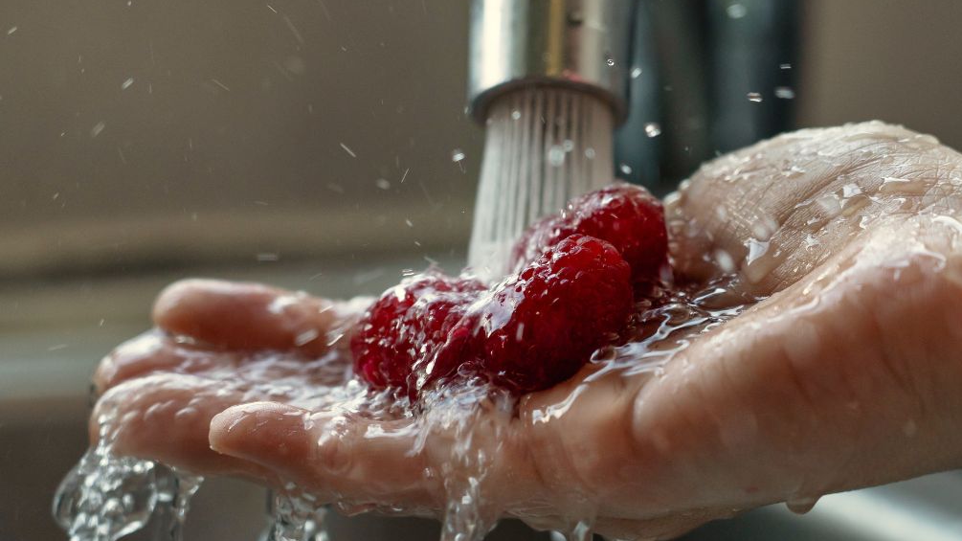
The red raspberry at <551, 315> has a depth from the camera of twenty-four centimetres.
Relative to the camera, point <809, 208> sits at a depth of twenty-six centimetres.
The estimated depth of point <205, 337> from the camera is thirty-one centimetres.
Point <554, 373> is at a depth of twenty-four centimetres.
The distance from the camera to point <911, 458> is twenty-two centimetres.
